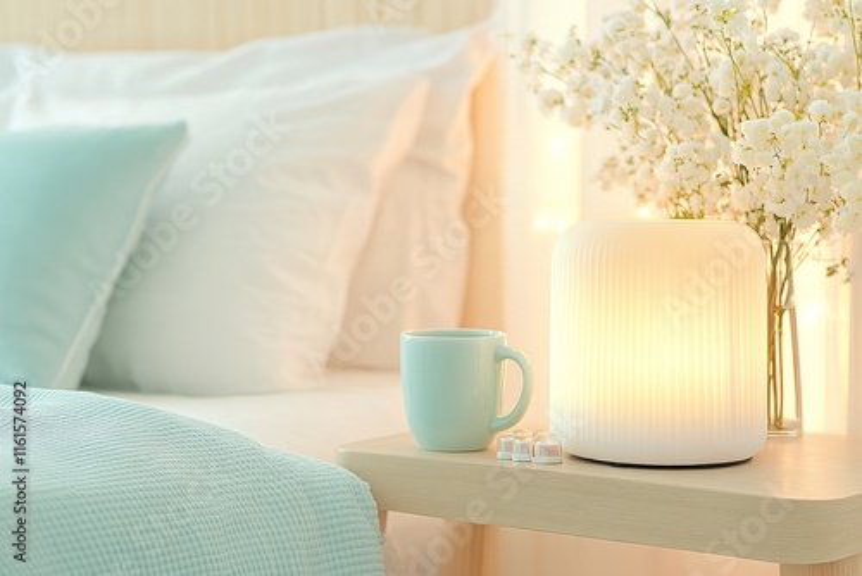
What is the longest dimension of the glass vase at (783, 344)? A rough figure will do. 0.2 m.
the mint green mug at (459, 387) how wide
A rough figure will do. 0.1 m.
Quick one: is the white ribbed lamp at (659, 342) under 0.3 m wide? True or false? True.
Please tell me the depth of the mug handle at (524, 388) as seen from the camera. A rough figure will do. 1.9 m.
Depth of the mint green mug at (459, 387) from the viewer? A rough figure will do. 1.9 m.
